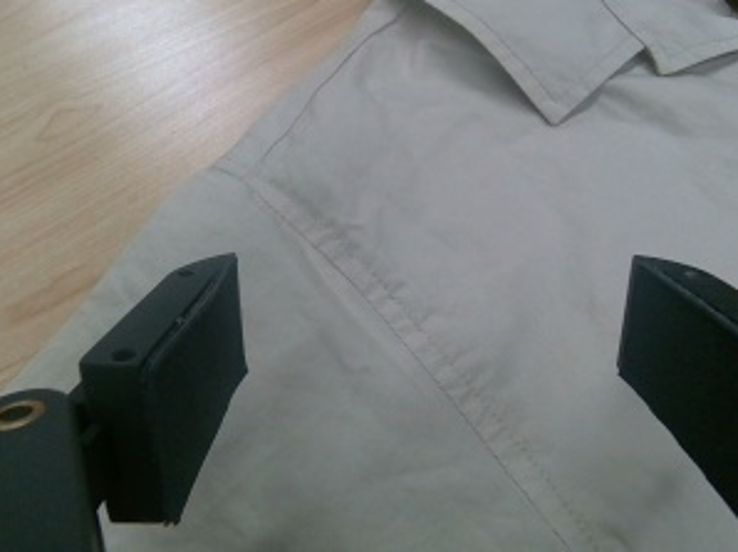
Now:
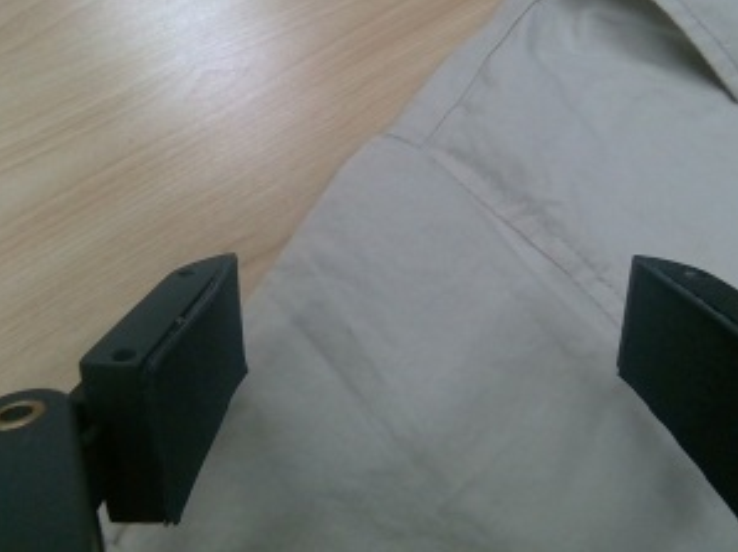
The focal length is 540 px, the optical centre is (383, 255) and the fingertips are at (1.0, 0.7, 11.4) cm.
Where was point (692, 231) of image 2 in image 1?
[486, 248]
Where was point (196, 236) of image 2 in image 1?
[29, 269]
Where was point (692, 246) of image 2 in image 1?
[484, 263]
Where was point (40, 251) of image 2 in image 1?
out of view
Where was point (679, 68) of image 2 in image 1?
[502, 93]
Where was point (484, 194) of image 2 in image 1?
[296, 220]
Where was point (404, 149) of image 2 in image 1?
[227, 181]
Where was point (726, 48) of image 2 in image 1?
[537, 75]
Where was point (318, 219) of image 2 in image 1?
[134, 250]
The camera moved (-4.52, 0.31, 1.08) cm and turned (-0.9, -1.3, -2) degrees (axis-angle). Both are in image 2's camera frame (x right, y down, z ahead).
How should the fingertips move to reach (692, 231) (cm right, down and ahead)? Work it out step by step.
In image 1: (486, 248)
Lens distortion: small
Without the rotation = (486, 248) rotated by (0.9, 1.3, 2) degrees = (499, 243)
Shift in x = 499 − 692 = -193 px
Pixels from centre = 499 − 383 = 116 px
Depth = (focal length × move right − pixels from centre × move ahead) ÷ shift = (540 × (-4.52) − 116 × 1.08) ÷ (-193) = (-2440.8 − 125.28) ÷ (-193) = -2566.08 ÷ (-193) = 13.3 cm
Right of the camera = (x − centre x) × depth ÷ focal length = (692 − 383) × 13.3 ÷ 540 = 7.6 cm
Down from the camera = (y − centre y) × depth ÷ focal length = (231 − 255) × 13.3 ÷ 540 = -0.6 cm
Offset = (right, down, depth) − fingertips = (7.6, -0.6, 13.3) − (1.0, 0.7, 11.4) = (6.6, -1.3, 1.9) cm
Would closing now pinch that exact spot? no
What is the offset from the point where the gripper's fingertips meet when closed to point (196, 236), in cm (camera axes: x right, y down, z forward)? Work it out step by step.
In image 1: (29, 269)
Lens distortion: small
Without the rotation = (29, 269) rotated by (0.9, 1.3, 2) degrees = (46, 248)
Shift in x = 46 − 196 = -150 px
Pixels from centre = 46 − 383 = -337 px
Depth = (focal length × move right − pixels from centre × move ahead) ÷ shift = (540 × (-4.52) − (-337) × 1.08) ÷ (-150) = (-2440.8 − (-363.96)) ÷ (-150) = -2076.84 ÷ (-150) = 13.8 cm
Right of the camera = (x − centre x) × depth ÷ focal length = (196 − 383) × 13.8 ÷ 540 = -4.8 cm
Down from the camera = (y − centre y) × depth ÷ focal length = (236 − 255) × 13.8 ÷ 540 = -0.5 cm
Offset = (right, down, depth) − fingertips = (-4.8, -0.5, 13.8) − (1.0, 0.7, 11.4) = (-5.8, -1.2, 2.4) cm
Would closing now pinch that exact spot? no
